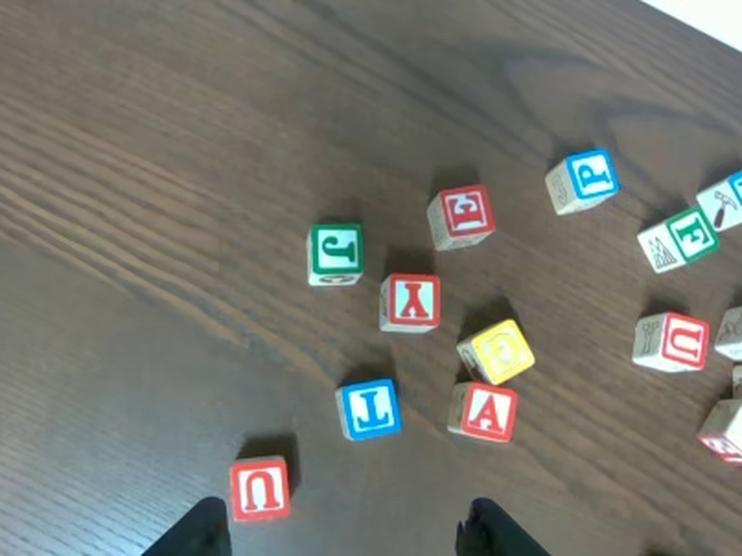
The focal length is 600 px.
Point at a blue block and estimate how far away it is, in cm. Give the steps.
Position in the image: (367, 400)
Opposite edges: (342, 415), (398, 404)
Apparent size = sqrt((398 - 342)^2 + (415 - 404)^2) = 57 px
True size: about 3.2 cm
Distance from the camera = focal length * true size / apparent size = 600 * 3.2 / 57 = 33.7 cm
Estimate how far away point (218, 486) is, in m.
0.351
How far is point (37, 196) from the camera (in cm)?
36.1
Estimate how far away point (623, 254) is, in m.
0.404
